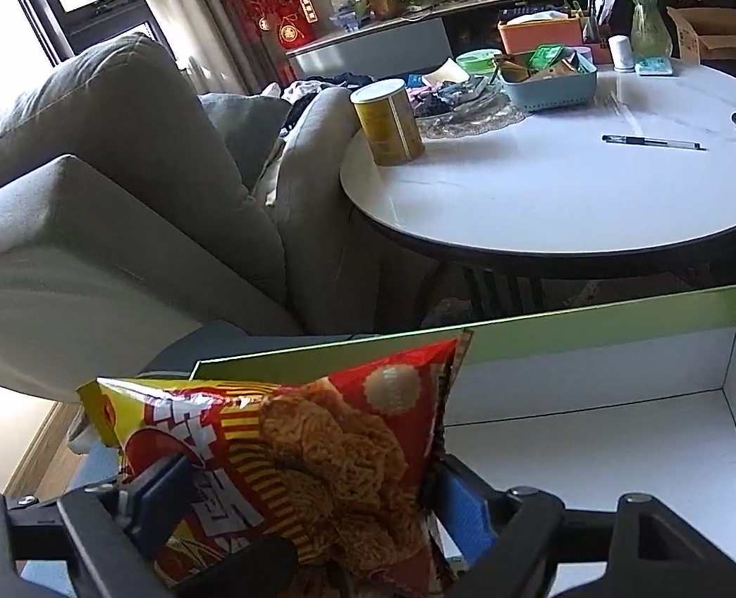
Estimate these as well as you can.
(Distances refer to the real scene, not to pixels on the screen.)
1. Point (x=195, y=483) is how far from point (x=638, y=257)? Reply in plain English.
48.2 centimeters
2. What is the distance between the camera and point (x=489, y=404)? Reply in plain English.
Looks like 25.0 centimeters.
3. Given 6.2 centimeters, is point (x=195, y=483) nearer the camera than that? (yes/no)
no
4. What's the depth to point (x=421, y=357)? Reply in plain English.
Point (x=421, y=357) sits about 12.9 centimeters away.
5. Distance of point (x=638, y=257) from camera < 30 centimeters? (yes/no)
no
6. Point (x=652, y=345) or point (x=12, y=259): which one is nearer the camera? Reply in plain English.
Point (x=652, y=345), by the look of it.
